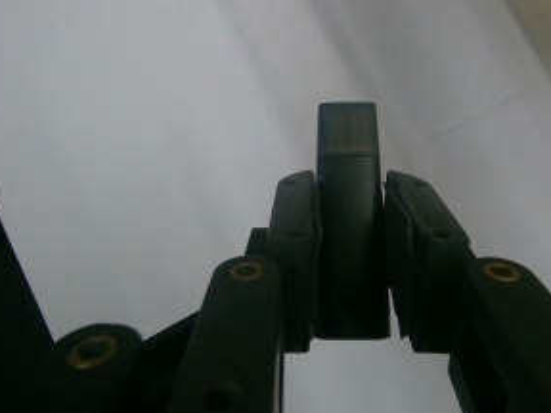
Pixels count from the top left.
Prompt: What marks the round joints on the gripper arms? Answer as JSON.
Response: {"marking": "brass-coloured rings"}

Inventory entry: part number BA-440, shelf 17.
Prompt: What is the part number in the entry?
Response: The part number is BA-440.

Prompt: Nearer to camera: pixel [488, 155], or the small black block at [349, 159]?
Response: The small black block at [349, 159] is nearer the lens.

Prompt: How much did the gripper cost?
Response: The photo can't show what the gripper cost.

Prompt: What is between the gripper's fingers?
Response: A small dark rectangular object with a greyish end is between the fingers.

